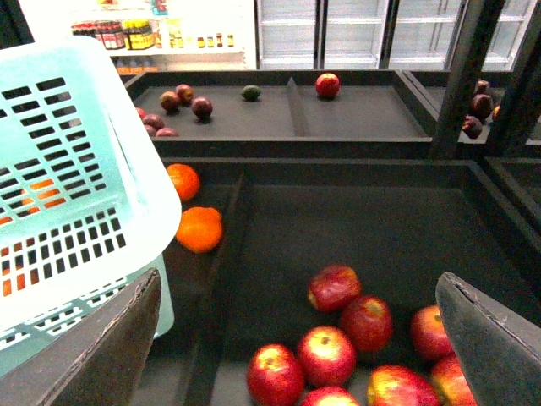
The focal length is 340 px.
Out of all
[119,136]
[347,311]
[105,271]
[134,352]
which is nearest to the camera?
[134,352]

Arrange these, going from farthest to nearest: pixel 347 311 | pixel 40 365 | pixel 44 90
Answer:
pixel 347 311 → pixel 44 90 → pixel 40 365

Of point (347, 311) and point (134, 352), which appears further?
point (347, 311)

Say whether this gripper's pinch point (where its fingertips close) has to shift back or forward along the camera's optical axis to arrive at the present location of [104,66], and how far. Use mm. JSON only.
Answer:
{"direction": "forward", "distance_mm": 192}

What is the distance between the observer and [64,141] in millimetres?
373

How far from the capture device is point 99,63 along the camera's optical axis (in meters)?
0.297

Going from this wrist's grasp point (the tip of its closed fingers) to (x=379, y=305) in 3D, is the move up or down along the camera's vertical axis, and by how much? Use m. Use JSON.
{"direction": "down", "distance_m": 0.123}

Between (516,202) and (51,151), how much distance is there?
832 millimetres

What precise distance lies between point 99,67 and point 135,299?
0.280 metres

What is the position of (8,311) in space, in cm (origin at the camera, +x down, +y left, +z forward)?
(4.8, 12.0, 15.3)

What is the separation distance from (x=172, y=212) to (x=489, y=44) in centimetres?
76.7

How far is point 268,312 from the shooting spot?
0.557 m

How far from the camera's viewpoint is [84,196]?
0.426m

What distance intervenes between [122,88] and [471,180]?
79.9cm

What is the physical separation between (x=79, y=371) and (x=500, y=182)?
898mm

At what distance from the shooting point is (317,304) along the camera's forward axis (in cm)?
53.9

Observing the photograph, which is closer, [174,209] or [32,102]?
[174,209]

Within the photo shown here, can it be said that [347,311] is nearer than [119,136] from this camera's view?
No

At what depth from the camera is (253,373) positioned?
0.430m

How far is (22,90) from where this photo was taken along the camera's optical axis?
1.084 feet

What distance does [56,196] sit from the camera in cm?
41.2

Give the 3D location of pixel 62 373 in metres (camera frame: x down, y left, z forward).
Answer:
(0.031, 0.038, 0.061)

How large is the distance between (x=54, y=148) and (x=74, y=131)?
0.099 feet

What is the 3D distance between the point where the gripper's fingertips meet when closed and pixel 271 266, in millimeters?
544

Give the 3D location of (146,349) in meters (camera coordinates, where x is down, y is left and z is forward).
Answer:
(0.039, 0.034, 0.091)

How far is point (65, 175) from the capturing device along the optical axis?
16.40 inches

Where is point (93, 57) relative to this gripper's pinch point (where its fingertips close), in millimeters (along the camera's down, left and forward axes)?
(-158, 169, 203)
